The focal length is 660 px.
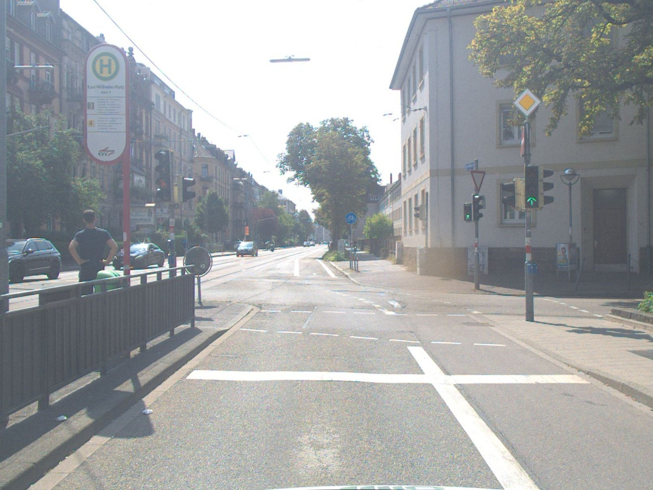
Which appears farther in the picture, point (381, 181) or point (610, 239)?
point (381, 181)

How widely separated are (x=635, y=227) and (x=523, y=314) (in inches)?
472

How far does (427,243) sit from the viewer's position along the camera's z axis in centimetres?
2727

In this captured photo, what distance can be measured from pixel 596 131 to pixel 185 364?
20795 millimetres

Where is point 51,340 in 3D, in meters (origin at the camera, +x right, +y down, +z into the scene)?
(-2.30, 0.76, 5.64)

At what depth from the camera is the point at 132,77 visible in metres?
8.16

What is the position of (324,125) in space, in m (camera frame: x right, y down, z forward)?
(-0.21, -11.54, 66.84)

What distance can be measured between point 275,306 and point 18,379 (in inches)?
409

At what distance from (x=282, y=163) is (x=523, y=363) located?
5717cm

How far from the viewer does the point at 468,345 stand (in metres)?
10.2

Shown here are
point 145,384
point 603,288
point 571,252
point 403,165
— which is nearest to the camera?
point 145,384

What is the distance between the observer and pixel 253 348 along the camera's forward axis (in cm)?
964

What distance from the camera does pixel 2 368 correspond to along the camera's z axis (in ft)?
16.0

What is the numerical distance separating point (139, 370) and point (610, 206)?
2177 centimetres

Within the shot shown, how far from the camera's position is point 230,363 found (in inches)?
330

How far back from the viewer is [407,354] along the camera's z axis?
9409mm

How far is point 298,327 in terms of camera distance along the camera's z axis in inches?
479

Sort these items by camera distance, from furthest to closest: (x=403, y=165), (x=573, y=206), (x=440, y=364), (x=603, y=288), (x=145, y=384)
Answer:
(x=403, y=165), (x=573, y=206), (x=603, y=288), (x=440, y=364), (x=145, y=384)

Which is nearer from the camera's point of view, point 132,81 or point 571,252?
point 132,81

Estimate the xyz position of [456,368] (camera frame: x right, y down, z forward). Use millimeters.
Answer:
(1658, 1493, 8339)

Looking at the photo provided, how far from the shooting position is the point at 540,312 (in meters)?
14.5

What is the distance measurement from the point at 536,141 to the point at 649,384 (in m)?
19.8

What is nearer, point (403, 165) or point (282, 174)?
point (403, 165)
